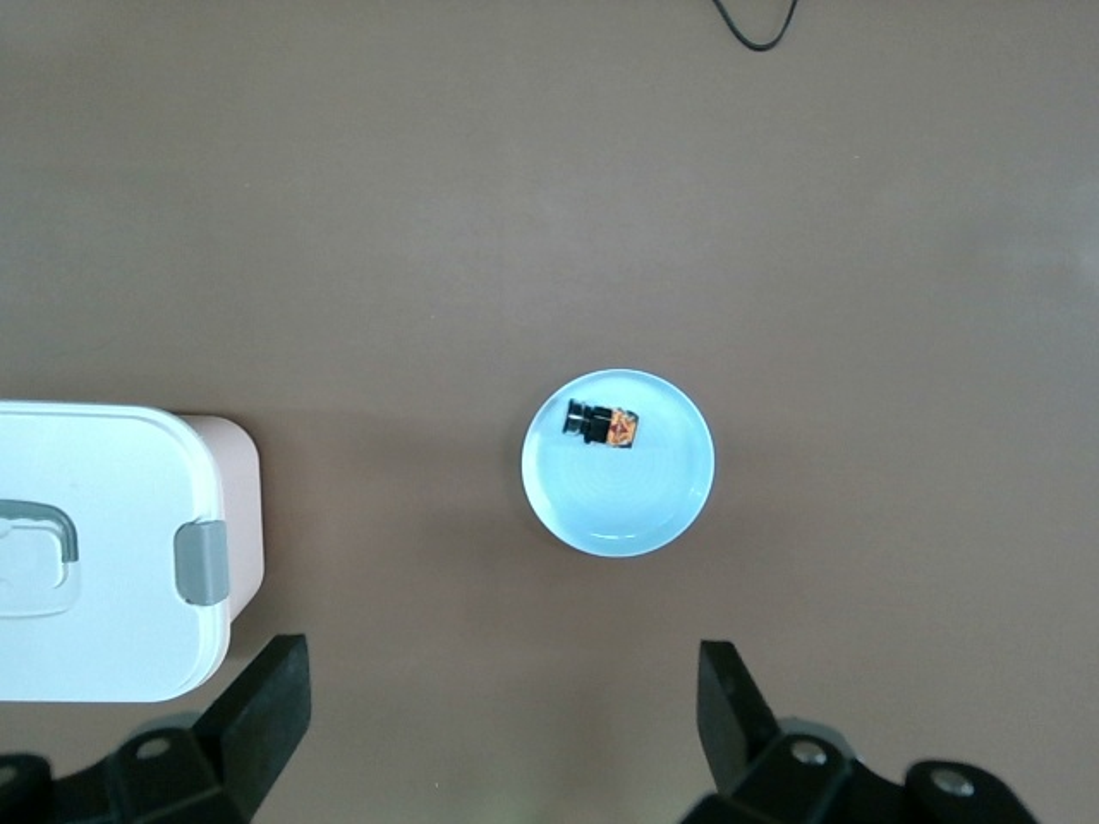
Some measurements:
Comparing the box with the orange switch, the nearer to the camera is the box.
The breadth of the blue plate is about 0.185 m.
The segment joining the box at (103, 550) and the blue plate at (627, 498) has a length of 0.449 m.
Seen from the camera, the blue plate lies at a depth of 0.665 m.
